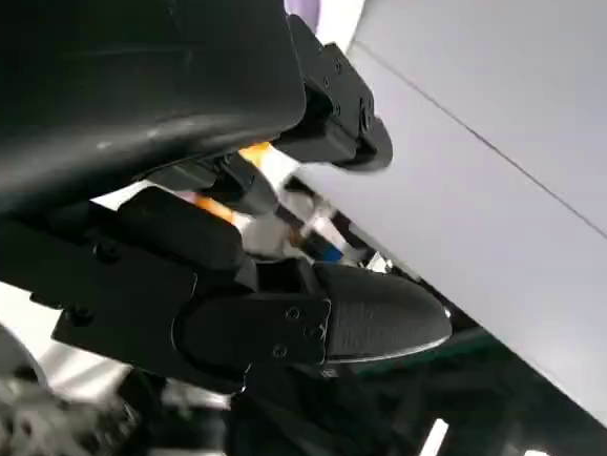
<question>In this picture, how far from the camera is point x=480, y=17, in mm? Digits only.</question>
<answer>467</answer>
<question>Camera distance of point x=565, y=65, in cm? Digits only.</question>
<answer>43.8</answer>
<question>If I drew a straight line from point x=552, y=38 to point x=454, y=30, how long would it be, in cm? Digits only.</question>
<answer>11.2</answer>
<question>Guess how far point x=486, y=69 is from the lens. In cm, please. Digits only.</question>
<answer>50.0</answer>
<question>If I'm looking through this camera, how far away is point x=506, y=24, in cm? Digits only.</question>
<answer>45.3</answer>
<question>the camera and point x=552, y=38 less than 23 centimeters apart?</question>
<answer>no</answer>
